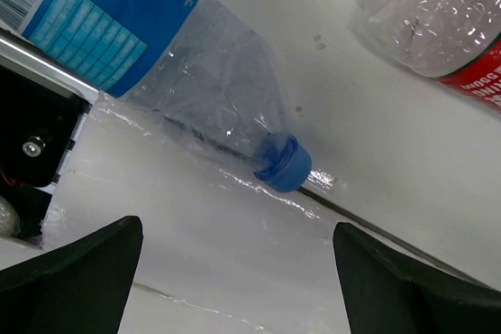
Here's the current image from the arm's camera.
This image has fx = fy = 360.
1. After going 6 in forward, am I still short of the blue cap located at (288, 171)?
no
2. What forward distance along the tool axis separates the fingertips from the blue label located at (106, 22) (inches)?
about 1.8 in
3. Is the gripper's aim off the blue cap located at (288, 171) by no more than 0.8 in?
no
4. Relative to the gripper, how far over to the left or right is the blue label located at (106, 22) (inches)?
left 1.8 in
